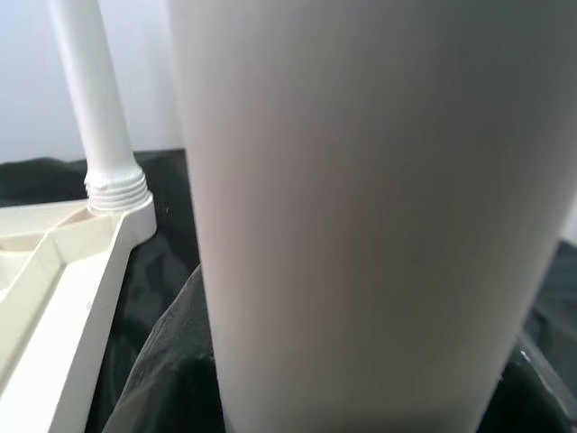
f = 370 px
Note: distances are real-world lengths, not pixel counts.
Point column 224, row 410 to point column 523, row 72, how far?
6.4 centimeters

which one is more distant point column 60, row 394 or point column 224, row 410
point column 60, row 394

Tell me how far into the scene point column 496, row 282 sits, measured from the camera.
4.8 centimeters

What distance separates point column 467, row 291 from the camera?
4.8 centimeters

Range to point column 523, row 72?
3.7 centimeters

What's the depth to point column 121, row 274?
26.1 centimeters

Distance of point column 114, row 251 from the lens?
26.0 centimeters

